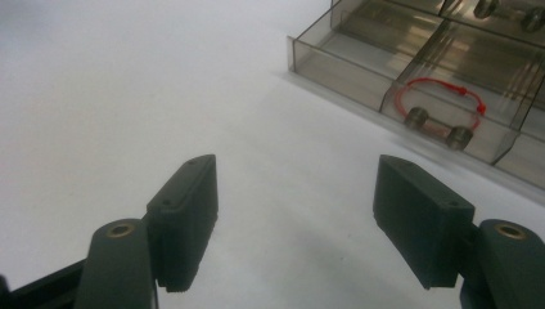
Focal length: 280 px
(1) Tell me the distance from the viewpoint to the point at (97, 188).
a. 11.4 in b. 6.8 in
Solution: b
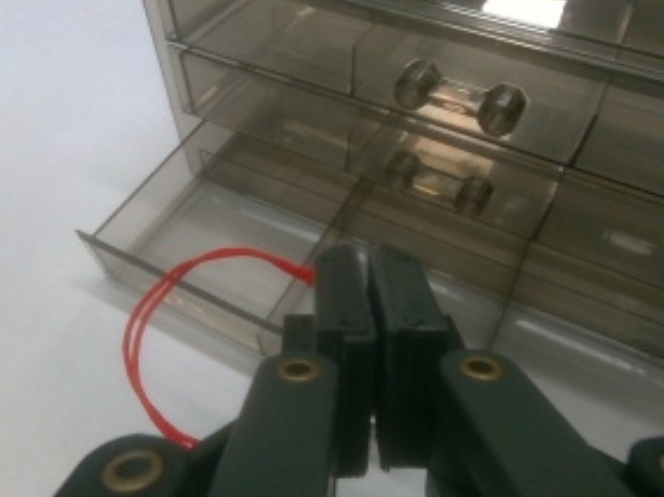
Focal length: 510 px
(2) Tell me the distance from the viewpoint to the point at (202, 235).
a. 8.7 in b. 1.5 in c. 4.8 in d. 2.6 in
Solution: a
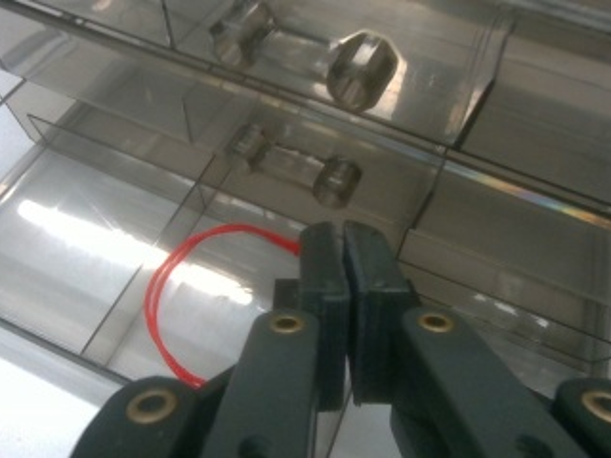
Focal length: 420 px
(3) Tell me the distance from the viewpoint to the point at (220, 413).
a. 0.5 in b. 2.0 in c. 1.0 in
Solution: b
